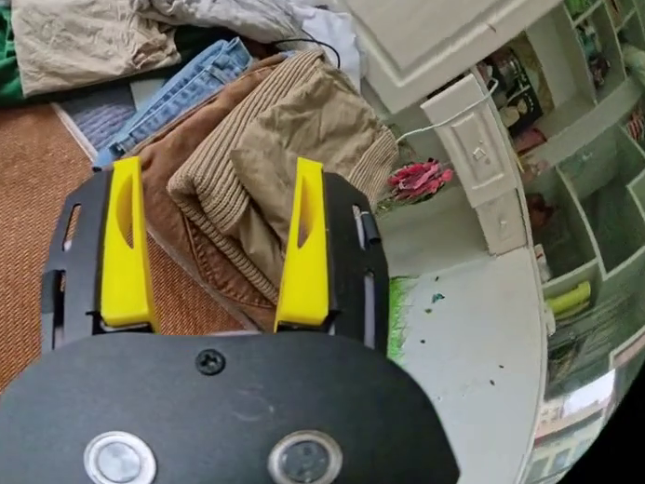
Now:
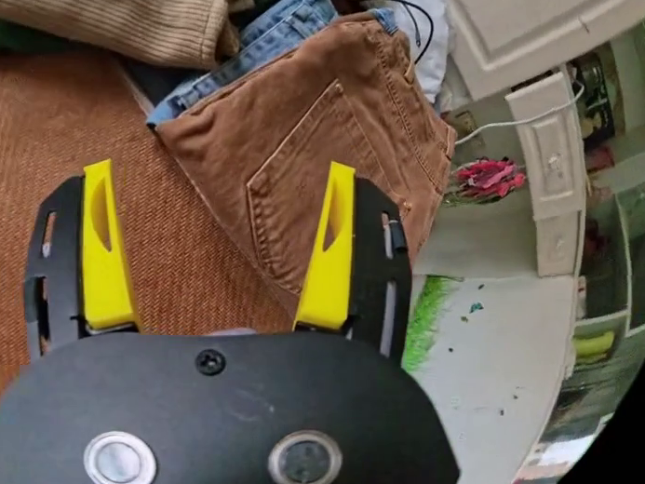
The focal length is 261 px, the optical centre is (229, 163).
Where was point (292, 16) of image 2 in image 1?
[212, 65]
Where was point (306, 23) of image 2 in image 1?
[224, 70]
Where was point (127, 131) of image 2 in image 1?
[75, 176]
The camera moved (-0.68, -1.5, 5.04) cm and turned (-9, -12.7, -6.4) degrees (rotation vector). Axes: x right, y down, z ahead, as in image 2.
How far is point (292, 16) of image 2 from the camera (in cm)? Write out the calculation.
Same point in image 1: (212, 65)
Lens distortion: too large to triangulate
Depth ≈ 33.4 cm
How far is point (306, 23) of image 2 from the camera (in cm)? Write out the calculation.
Same point in image 1: (224, 70)
Lens distortion: too large to triangulate
Depth ≈ 33.6 cm
